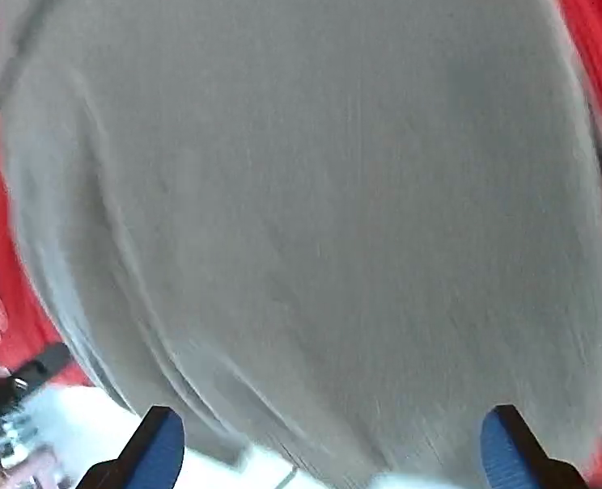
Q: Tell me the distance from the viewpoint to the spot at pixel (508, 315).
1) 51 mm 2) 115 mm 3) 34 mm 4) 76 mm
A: 2)
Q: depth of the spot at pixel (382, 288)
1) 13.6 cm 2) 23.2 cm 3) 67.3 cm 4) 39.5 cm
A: 1)
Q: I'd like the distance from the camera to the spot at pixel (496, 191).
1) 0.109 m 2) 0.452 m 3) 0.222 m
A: 1)
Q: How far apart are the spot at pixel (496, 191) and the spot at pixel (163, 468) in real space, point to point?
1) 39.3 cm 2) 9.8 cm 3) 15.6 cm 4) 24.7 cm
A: 2)
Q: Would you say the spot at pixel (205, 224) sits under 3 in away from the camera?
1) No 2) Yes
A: 1)
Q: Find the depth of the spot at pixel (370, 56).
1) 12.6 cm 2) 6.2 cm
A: 1)
